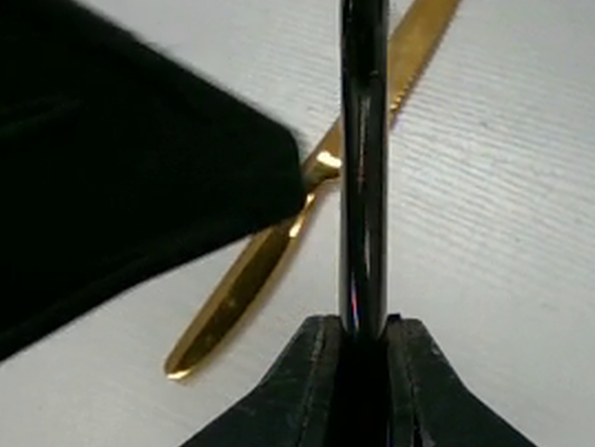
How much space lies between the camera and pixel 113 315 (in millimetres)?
358

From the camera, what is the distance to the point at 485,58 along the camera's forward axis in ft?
1.08

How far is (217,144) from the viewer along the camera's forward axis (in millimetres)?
115

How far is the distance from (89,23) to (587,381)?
9.39 inches

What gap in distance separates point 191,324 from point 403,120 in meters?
0.11

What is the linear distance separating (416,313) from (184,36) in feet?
0.52

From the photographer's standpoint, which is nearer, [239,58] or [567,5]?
[567,5]

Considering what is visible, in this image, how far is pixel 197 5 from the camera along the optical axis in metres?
0.38

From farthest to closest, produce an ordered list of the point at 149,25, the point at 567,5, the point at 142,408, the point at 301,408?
the point at 149,25
the point at 142,408
the point at 567,5
the point at 301,408

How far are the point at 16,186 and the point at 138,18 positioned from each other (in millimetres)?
298

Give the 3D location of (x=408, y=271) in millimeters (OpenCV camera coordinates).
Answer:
(41, 18, 322)

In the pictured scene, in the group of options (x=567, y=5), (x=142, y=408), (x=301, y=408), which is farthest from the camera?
(x=142, y=408)

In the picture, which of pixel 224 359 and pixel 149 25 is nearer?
pixel 224 359

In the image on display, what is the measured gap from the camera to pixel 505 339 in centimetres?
30.4

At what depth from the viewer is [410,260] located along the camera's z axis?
32.2 centimetres

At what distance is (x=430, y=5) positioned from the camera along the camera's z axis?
34.0cm

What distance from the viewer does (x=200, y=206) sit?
0.12m

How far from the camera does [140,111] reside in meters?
0.11

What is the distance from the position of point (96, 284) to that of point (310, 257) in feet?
0.74

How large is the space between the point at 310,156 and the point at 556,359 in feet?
0.39

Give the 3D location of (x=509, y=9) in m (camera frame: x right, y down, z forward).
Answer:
(0.082, -0.082, 0.330)

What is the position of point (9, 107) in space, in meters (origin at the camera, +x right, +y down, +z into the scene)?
(-0.032, -0.013, 0.101)

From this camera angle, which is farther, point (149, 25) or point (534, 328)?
point (149, 25)
